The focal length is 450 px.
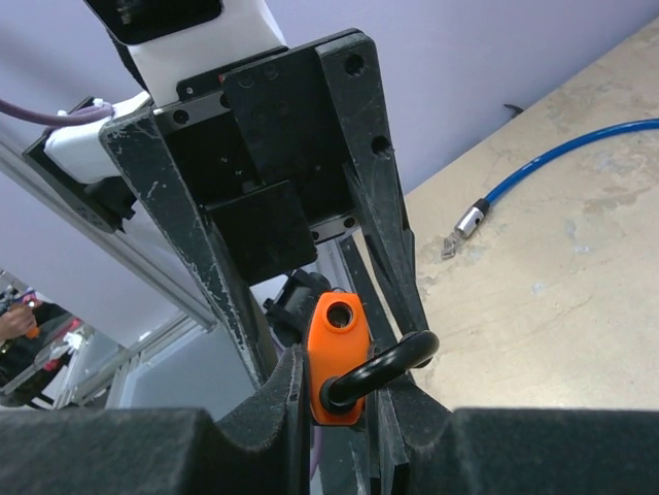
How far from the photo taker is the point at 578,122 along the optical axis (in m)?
0.66

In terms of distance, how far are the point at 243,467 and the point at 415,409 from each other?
0.04 meters

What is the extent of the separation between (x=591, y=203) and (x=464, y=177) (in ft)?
0.74

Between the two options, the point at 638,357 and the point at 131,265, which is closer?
the point at 638,357

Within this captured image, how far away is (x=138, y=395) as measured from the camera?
0.90 meters

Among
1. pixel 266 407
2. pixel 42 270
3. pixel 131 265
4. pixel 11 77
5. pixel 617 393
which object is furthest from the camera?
pixel 42 270

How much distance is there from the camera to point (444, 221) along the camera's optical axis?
695mm

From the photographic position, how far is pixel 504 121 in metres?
0.80

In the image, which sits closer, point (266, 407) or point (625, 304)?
point (266, 407)

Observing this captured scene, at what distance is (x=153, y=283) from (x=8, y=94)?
0.35 m

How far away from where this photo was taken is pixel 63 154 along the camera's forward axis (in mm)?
442

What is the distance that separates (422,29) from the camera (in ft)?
2.29

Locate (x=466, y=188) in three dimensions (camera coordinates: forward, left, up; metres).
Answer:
(0.711, -0.222, 0.095)

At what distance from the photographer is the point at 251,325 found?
170mm

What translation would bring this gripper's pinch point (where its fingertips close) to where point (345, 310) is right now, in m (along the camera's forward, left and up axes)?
(0.001, -0.001, 0.007)

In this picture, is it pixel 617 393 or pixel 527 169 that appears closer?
pixel 617 393

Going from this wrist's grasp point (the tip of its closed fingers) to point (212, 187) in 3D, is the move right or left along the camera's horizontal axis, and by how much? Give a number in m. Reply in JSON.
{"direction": "left", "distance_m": 0.053}

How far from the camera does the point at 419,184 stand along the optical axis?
0.84 m

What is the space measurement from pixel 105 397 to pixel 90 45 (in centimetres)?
85.4

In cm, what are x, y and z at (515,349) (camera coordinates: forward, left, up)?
(47.9, -20.4, -11.1)

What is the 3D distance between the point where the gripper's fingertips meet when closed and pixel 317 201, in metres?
0.08

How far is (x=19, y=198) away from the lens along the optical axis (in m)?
0.83

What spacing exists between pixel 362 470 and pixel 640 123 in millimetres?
562

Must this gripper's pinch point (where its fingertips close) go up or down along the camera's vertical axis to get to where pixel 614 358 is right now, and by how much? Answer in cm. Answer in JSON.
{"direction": "down", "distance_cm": 7.7}

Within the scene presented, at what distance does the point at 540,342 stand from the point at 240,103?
0.42 meters

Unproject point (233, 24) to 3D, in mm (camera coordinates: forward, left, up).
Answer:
(170, 36, 84)

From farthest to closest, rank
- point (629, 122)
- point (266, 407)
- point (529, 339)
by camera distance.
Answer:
point (629, 122)
point (529, 339)
point (266, 407)
